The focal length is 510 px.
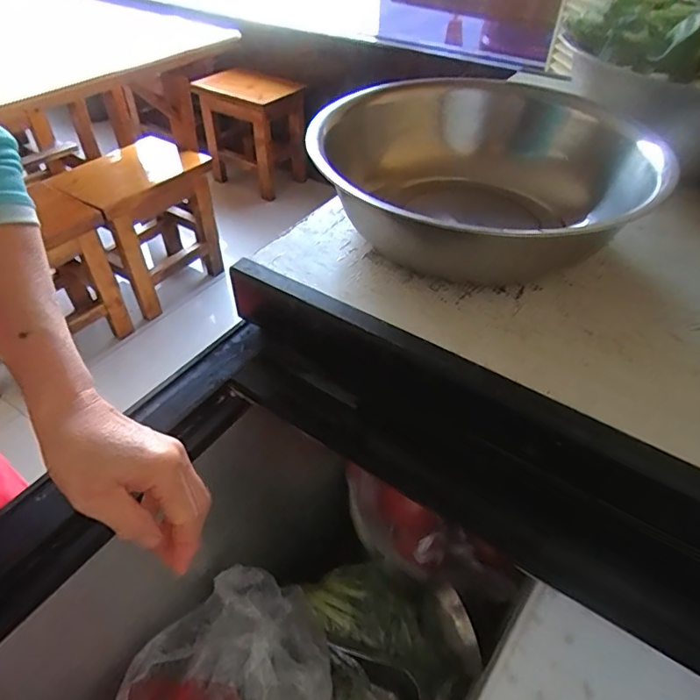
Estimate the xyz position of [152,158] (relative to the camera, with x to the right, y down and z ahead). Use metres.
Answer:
(-0.762, -0.739, 1.963)

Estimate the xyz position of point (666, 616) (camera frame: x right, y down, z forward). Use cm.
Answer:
(20.3, 17.1, 32.8)

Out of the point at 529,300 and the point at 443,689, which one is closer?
the point at 529,300

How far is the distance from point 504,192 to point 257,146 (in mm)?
1870

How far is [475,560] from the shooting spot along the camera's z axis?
23.63 inches

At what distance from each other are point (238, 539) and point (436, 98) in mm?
618

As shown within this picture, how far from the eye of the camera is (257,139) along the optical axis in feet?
7.071

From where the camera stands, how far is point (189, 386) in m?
0.455

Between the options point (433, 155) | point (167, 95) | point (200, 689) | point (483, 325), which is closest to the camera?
point (483, 325)

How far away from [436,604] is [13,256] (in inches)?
20.11

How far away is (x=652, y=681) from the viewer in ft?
1.301

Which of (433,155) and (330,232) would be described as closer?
(330,232)

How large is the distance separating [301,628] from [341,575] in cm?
12.6

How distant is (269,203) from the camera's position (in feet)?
7.677

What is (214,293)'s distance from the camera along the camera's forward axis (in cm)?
193.4

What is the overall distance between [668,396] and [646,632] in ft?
0.516

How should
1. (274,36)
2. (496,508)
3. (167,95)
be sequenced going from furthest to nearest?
(274,36) → (167,95) → (496,508)

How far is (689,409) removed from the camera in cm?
35.7

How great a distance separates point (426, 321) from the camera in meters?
0.419

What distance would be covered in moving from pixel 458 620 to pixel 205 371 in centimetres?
37.0

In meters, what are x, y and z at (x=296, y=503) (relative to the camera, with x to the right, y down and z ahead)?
(-0.079, 0.224, 0.742)

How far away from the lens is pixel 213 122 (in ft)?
7.394
